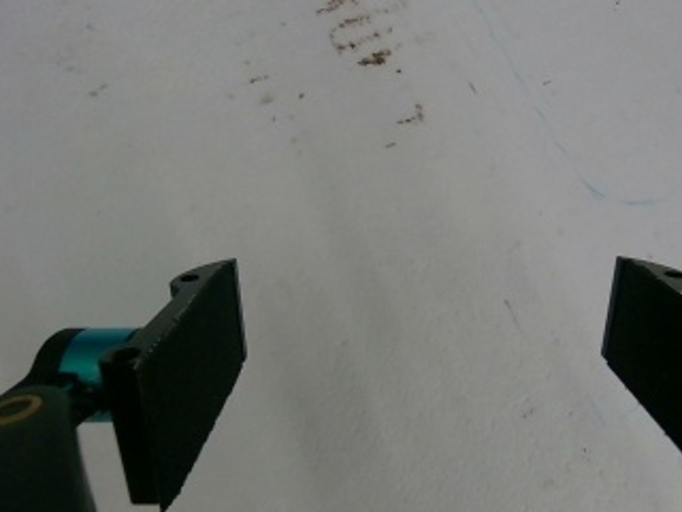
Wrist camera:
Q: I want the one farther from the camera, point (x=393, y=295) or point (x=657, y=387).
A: Point (x=393, y=295).
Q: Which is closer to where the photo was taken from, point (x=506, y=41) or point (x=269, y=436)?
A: Point (x=269, y=436).
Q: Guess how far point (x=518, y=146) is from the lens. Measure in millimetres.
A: 208 millimeters.
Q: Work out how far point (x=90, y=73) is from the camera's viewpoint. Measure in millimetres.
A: 197 millimeters.
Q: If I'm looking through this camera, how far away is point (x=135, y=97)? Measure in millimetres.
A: 196 millimeters.
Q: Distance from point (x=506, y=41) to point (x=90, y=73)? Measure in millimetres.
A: 188 millimeters.
